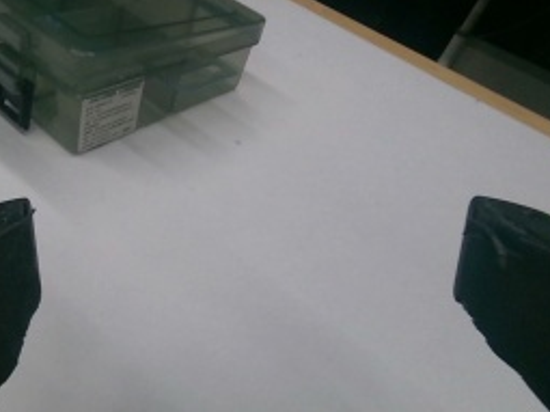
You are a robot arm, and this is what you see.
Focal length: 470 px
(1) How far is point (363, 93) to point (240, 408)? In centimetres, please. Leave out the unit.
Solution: 25.5
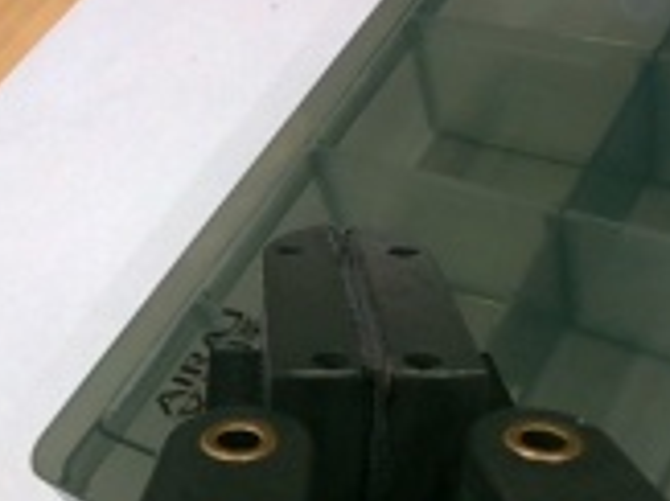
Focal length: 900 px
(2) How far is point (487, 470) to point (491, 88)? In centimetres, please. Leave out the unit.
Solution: 17.9
